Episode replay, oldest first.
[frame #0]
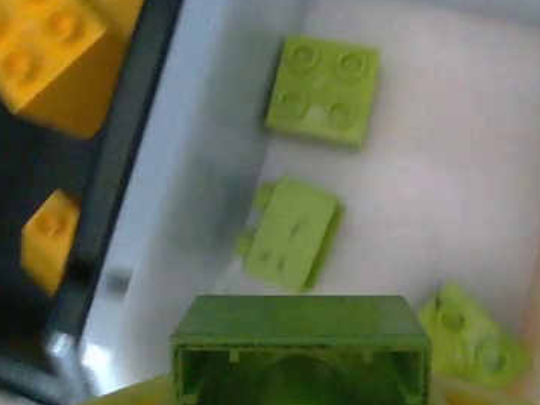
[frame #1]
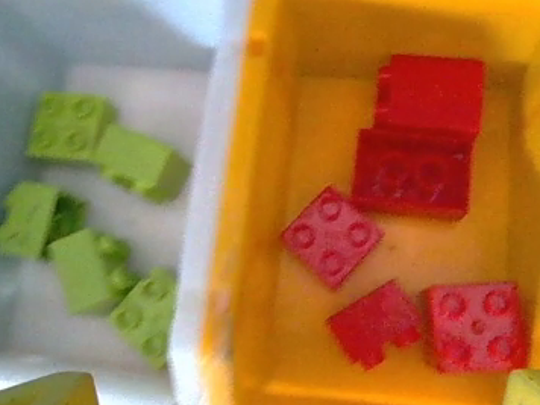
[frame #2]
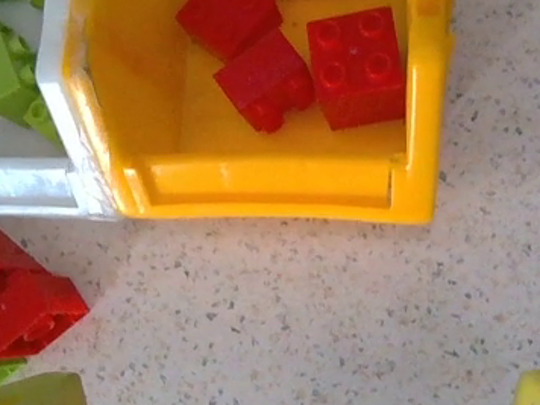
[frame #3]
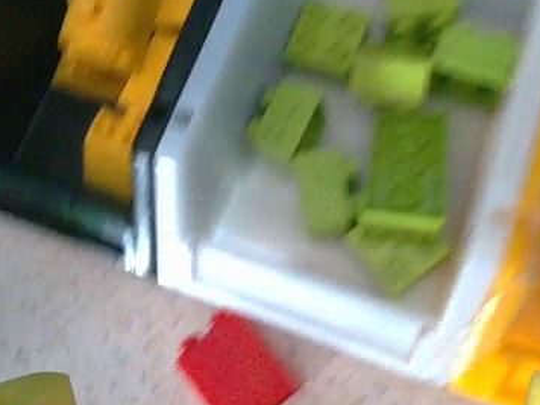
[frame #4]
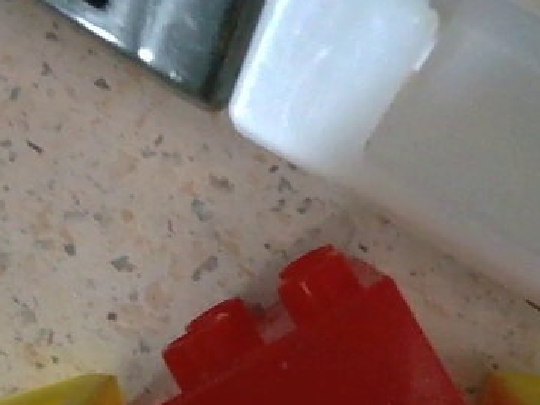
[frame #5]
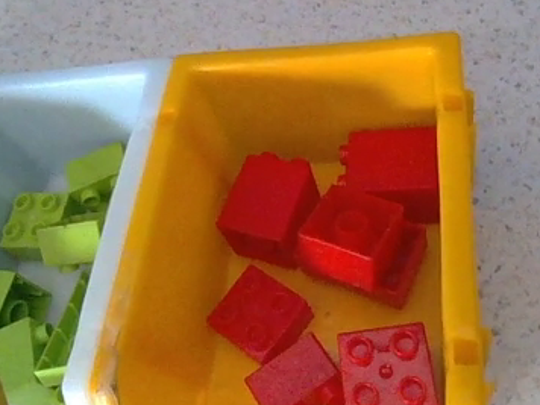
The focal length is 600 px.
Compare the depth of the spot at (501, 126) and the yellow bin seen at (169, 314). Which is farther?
The spot at (501, 126)
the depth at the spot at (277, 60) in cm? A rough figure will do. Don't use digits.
Twenty-four centimetres
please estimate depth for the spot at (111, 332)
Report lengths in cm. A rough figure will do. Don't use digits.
Twenty centimetres
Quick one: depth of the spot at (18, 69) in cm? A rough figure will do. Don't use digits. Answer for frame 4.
Ten centimetres
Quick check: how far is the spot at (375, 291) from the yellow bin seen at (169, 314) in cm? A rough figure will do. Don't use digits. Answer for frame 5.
Eight centimetres
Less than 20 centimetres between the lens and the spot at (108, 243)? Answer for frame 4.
Yep
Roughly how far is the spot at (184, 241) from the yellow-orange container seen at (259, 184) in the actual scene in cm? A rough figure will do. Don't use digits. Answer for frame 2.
Six centimetres
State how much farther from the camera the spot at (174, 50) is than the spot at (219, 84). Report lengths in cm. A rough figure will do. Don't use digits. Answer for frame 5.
Thirteen centimetres
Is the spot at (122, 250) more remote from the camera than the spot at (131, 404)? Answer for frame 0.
Yep
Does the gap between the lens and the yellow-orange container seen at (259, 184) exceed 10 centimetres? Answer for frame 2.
Yep
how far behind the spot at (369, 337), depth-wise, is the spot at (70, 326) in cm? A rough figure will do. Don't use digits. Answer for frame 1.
Five centimetres
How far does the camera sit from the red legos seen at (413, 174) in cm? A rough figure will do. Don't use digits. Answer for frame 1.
Twenty-five centimetres
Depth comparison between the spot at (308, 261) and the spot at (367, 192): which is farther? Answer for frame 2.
The spot at (308, 261)
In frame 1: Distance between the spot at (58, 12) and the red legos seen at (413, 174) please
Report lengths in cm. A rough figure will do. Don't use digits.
Seventeen centimetres
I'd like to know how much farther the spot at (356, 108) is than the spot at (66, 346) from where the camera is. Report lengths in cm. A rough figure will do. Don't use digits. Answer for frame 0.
Five centimetres
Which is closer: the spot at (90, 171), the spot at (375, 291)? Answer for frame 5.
The spot at (375, 291)
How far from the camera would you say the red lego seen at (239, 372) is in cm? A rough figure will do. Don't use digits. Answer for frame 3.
Twenty-three centimetres
